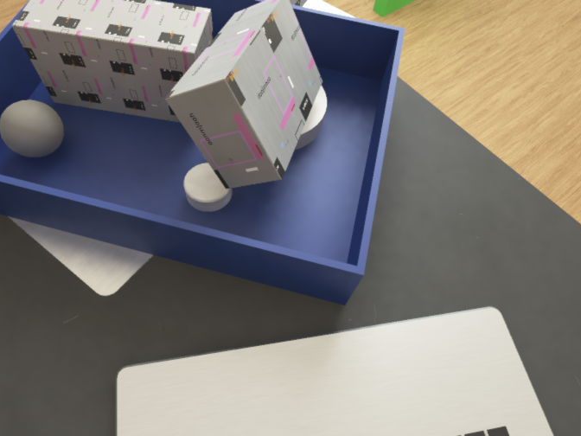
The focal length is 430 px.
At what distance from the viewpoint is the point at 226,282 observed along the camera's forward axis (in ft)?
1.303

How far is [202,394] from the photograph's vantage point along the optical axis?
33.8 cm

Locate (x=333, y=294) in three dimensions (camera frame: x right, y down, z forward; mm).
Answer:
(37, 67, 378)

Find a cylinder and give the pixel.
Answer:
(206, 189)

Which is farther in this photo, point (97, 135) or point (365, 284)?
point (97, 135)

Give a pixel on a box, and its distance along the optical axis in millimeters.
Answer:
(250,94), 334 millimeters

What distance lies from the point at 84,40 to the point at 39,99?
0.129 m

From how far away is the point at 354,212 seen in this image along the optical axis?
1.443 feet

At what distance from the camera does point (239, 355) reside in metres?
0.355

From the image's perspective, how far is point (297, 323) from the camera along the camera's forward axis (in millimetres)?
384

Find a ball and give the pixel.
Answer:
[31, 128]

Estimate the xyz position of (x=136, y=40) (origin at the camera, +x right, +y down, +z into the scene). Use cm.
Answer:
(-14.3, -16.5, 39.4)

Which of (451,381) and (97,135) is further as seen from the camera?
(97,135)

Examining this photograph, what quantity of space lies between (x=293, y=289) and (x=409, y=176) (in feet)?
0.616

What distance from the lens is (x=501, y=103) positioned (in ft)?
5.761

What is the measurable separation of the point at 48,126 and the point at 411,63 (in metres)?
1.700

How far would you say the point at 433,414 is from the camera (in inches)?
13.59

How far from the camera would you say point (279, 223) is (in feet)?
1.400

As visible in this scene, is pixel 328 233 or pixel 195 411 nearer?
pixel 195 411

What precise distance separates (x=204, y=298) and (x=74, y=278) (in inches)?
4.76
